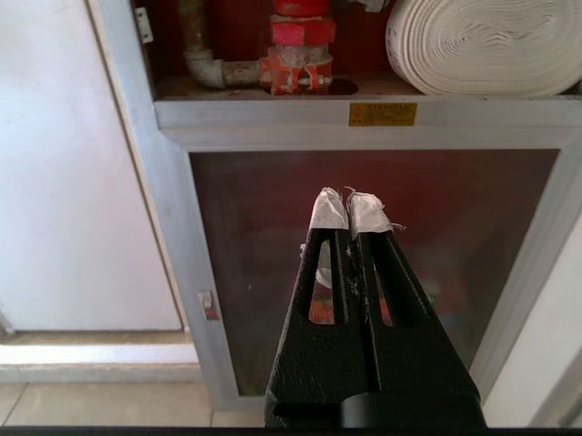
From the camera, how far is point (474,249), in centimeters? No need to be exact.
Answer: 66 centimeters
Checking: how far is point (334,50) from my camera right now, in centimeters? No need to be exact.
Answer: 62 centimeters
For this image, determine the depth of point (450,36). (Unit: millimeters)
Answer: 490 millimeters
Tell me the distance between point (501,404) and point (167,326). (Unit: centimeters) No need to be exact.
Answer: 93 centimeters
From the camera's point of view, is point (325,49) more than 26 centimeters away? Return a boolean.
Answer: true
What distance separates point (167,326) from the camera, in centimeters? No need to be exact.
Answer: 120 centimeters
